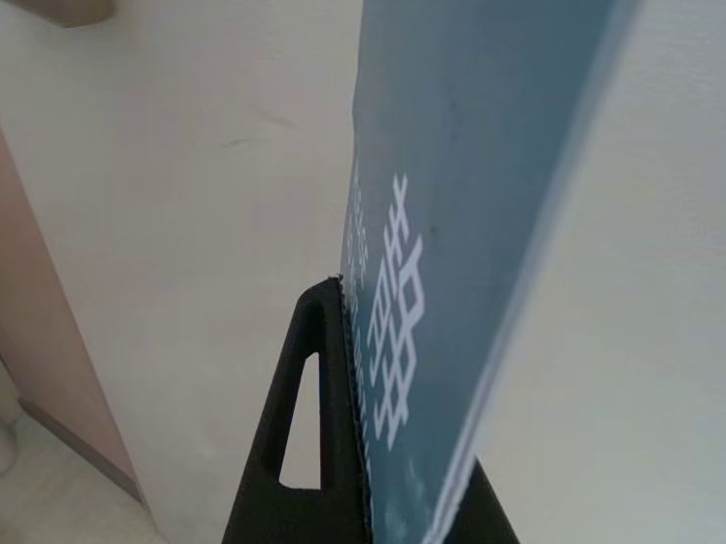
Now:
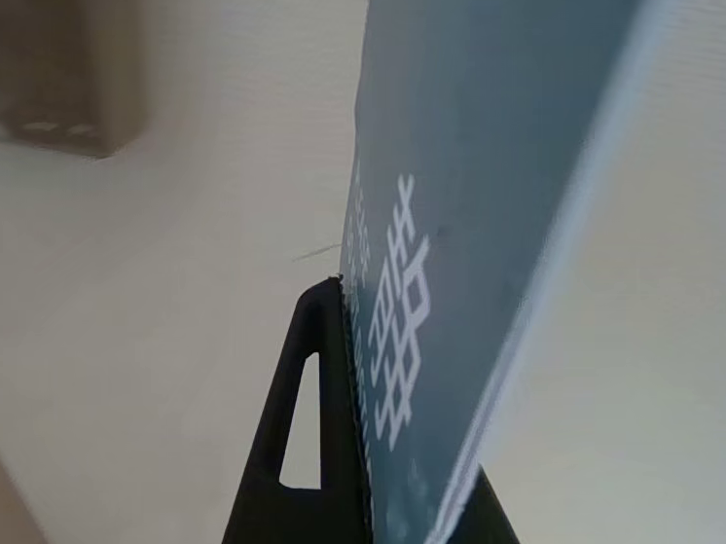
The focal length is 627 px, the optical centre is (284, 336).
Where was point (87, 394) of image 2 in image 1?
[114, 261]
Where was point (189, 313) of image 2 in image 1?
[164, 202]
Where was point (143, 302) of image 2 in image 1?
[136, 185]
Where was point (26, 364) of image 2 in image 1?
[78, 225]
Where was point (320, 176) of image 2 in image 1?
[224, 99]
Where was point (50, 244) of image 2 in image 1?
[81, 124]
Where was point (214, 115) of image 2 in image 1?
[157, 37]
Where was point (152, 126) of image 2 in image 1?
[125, 40]
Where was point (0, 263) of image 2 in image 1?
[56, 134]
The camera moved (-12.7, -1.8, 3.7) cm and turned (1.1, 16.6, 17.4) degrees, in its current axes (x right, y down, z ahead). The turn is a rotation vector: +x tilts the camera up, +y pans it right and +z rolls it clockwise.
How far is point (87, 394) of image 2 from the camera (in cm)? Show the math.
Match in image 1: (114, 261)
Lens distortion: small
Without the rotation = (114, 261) rotated by (-1.1, -16.6, -17.4) degrees = (-117, 355)
Shift in x = -117 - 87 = -204 px
Pixels from centre = -117 - 284 = -401 px
Depth = (focal length × move right - pixels from centre × move ahead) / shift = (627 × (-12.7) - (-401) × 3.7) / (-204) = (-7962.9 - (-1483.7)) / (-204) = -6479.2 / (-204) = 31.8 cm
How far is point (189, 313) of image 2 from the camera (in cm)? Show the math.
Match in image 1: (164, 202)
Lens distortion: small
Without the rotation = (164, 202) rotated by (-1.1, -16.6, -17.4) degrees = (-77, 276)
Shift in x = -77 - 189 = -266 px
Pixels from centre = -77 - 284 = -361 px
Depth = (focal length × move right - pixels from centre × move ahead) / shift = (627 × (-12.7) - (-361) × 3.7) / (-266) = (-7962.9 - (-1335.7)) / (-266) = -6627.2 / (-266) = 24.9 cm
